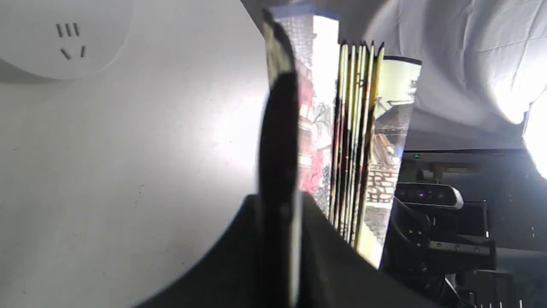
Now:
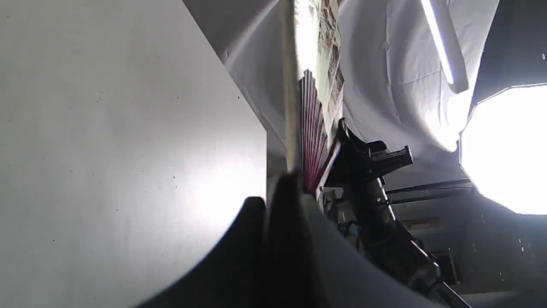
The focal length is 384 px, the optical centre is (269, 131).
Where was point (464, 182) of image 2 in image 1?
[519, 152]
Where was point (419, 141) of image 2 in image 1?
[481, 109]
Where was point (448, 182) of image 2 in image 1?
[501, 150]
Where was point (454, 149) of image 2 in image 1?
[519, 121]
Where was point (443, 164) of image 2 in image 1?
[503, 134]
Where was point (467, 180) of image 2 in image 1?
[523, 151]
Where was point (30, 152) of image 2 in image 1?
out of view
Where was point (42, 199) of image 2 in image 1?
out of view
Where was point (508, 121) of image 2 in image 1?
out of view
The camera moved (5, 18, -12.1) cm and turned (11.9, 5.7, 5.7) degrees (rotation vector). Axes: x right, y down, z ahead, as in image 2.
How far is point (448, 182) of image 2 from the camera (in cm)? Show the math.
In image 1: (501, 150)
Lens distortion: small
Without the rotation = (501, 150) rotated by (-11.9, -5.7, -5.7) degrees = (461, 208)
Shift in y = 208 - 182 = 26 px
Pixels from centre = 208 - 131 = 77 px
Depth = (focal length × move down - pixels from centre × move ahead) / shift = (384 × 18 - 77 × (-12.1)) / 26 = (6912 - (-931.7)) / 26 = 7843.7 / 26 = 301.7 cm
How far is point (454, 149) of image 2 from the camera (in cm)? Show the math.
In image 1: (519, 121)
Lens distortion: small
Without the rotation = (519, 121) rotated by (-11.9, -5.7, -5.7) degrees = (472, 178)
Shift in y = 178 - 149 = 29 px
Pixels from centre = 178 - 131 = 47 px
Depth = (focal length × move down - pixels from centre × move ahead) / shift = (384 × 18 - 47 × (-12.1)) / 29 = (6912 - (-568.7)) / 29 = 7480.7 / 29 = 258.0 cm
